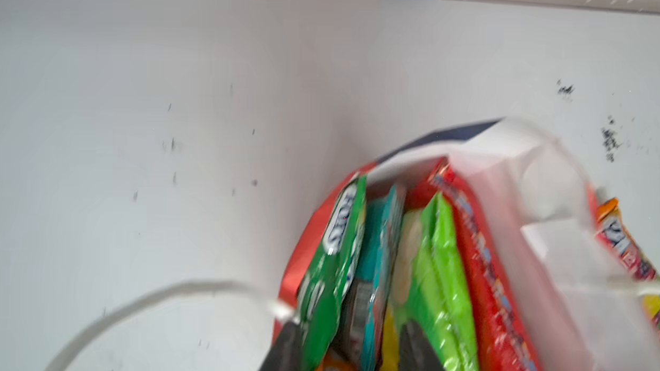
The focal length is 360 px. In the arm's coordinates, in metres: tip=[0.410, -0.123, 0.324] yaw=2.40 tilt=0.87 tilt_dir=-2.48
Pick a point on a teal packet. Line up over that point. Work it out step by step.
Teal packet: pixel (379, 259)
Spot straight below the gripper: (285, 303)
Error right in the image: about 0.062 m
Error up in the image: about 0.033 m
Image right, in the arm's axes = (cos(yaw), sin(yaw)) = (cos(2.40), sin(2.40)) = (-0.737, 0.675)
Image up, in the arm's axes = (-sin(yaw), cos(yaw)) = (-0.675, -0.737)
Move = error right * image right + error up * image up = 0.062 * (-0.737, 0.675) + 0.033 * (-0.675, -0.737) = (-0.068, 0.018) m
New position = tip + move = (0.410, -0.123) + (-0.068, 0.018) = (0.342, -0.105) m
Length of the move = sqrt((-0.068)^2 + 0.018^2) = 0.070 m
Lined up before the move (within 0.02 m)? 0.070 >= 0.02, so no
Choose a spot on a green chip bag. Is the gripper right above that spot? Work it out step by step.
Green chip bag: pixel (440, 264)
Spot straight below the gripper: (285, 303)
Error right in the image: about 0.083 m
Error up in the image: about 0.025 m
Image right, in the arm's axes = (cos(yaw), sin(yaw)) = (cos(2.40), sin(2.40)) = (-0.737, 0.675)
Image up, in the arm's axes = (-sin(yaw), cos(yaw)) = (-0.675, -0.737)
Move = error right * image right + error up * image up = 0.083 * (-0.737, 0.675) + 0.025 * (-0.675, -0.737) = (-0.078, 0.038) m
New position = tip + move = (0.410, -0.123) + (-0.078, 0.038) = (0.332, -0.085) m
Length of the move = sqrt((-0.078)^2 + 0.038^2) = 0.087 m
Lined up (within 0.02 m)? 0.087 >= 0.02, so no
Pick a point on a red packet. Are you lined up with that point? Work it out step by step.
Red packet: pixel (497, 297)
Spot straight below the gripper: (285, 303)
Error right in the image: about 0.116 m
Error up in the image: about 0.008 m
Image right, in the arm's axes = (cos(yaw), sin(yaw)) = (cos(2.40), sin(2.40)) = (-0.737, 0.675)
Image up, in the arm's axes = (-sin(yaw), cos(yaw)) = (-0.675, -0.737)
Move = error right * image right + error up * image up = 0.116 * (-0.737, 0.675) + 0.008 * (-0.675, -0.737) = (-0.091, 0.072) m
New position = tip + move = (0.410, -0.123) + (-0.091, 0.072) = (0.319, -0.051) m
Length of the move = sqrt((-0.091)^2 + 0.072^2) = 0.116 m
Lined up (within 0.02 m)? 0.116 >= 0.02, so no
